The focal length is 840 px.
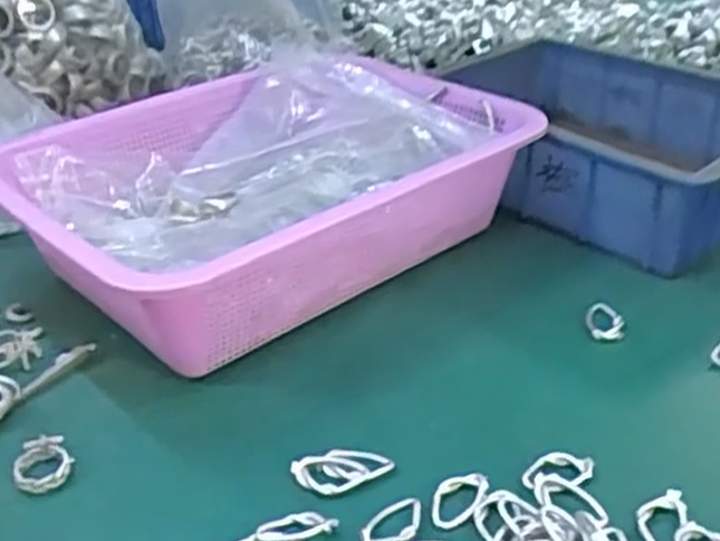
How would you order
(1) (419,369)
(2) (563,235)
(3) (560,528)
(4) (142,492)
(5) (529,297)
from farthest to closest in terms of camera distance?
(2) (563,235) → (5) (529,297) → (1) (419,369) → (4) (142,492) → (3) (560,528)

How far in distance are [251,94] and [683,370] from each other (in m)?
0.34

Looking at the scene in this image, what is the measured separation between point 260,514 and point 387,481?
5.8 centimetres

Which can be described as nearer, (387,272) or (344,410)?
(344,410)

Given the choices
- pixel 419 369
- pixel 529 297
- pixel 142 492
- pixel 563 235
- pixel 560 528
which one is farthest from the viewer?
pixel 563 235

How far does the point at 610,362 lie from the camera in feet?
1.45

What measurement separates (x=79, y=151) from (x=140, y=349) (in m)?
0.14

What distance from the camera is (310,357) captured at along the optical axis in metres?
0.45

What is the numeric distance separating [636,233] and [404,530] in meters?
0.26

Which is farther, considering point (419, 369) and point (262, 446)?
point (419, 369)

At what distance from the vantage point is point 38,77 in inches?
23.35

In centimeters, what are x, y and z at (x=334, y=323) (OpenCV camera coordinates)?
(-1.5, 3.0, 48.0)

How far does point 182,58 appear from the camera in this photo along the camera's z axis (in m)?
0.68

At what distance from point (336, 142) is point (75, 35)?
210mm

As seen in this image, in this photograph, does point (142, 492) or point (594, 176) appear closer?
point (142, 492)

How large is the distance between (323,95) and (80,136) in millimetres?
156

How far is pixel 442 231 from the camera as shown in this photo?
52.1cm

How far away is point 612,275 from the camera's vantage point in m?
0.51

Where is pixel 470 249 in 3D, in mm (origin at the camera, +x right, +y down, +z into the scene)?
(72, -13, 548)

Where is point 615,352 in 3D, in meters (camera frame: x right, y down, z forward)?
(0.137, 0.044, 0.450)

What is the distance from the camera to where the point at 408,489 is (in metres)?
0.36

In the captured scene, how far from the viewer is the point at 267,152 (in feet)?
1.79

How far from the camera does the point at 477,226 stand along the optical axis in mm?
550
